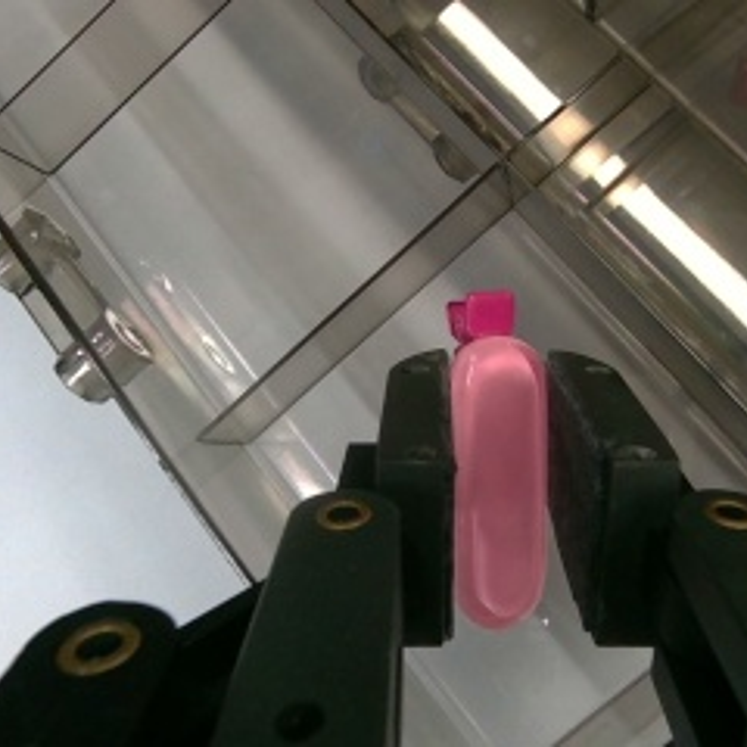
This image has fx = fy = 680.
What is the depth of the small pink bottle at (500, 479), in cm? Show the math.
Physical size ~ 4.9 cm
Edge pixels: (496, 290), (504, 626)
Size in pixels = sqrt((504 - 496)**2 + (626 - 290)**2) = 336 px
Depth = focal length * physical size / size in pixels = 680 * 4.9 / 336 = 9.9 cm
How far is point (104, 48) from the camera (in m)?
0.181
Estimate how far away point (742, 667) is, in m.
0.055
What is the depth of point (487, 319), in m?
0.102
